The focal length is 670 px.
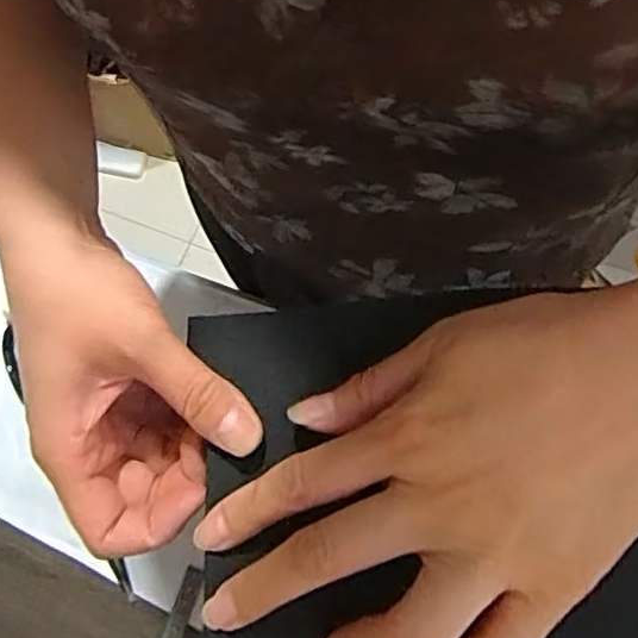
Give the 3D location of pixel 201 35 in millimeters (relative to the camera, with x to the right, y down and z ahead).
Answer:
(-41, -99, 221)

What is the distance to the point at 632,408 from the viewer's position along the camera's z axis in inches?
8.22

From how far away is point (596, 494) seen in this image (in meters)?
0.216

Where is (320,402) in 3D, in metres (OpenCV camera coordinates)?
(0.000, 0.030, 0.261)

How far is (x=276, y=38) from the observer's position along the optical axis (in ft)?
0.685

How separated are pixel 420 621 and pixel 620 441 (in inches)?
3.11

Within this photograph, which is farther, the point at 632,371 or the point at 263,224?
the point at 263,224

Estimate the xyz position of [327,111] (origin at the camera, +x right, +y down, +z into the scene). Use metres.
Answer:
(0.003, -0.079, 0.247)

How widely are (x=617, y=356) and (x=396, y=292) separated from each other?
0.682ft

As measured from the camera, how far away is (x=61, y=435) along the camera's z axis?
10.12 inches

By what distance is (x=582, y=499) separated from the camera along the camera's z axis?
21.6 centimetres

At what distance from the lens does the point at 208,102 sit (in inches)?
10.26

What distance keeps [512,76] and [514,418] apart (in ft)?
0.347

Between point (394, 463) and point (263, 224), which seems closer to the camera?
point (394, 463)

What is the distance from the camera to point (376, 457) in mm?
230

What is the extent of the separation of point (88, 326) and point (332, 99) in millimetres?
124

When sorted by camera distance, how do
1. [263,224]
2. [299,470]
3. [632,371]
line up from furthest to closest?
[263,224]
[299,470]
[632,371]

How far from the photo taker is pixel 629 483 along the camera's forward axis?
0.706 feet

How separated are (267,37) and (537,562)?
18.4 cm

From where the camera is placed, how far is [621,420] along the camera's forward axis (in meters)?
0.210

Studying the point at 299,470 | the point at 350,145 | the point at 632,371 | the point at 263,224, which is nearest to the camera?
the point at 632,371

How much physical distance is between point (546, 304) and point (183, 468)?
0.158m
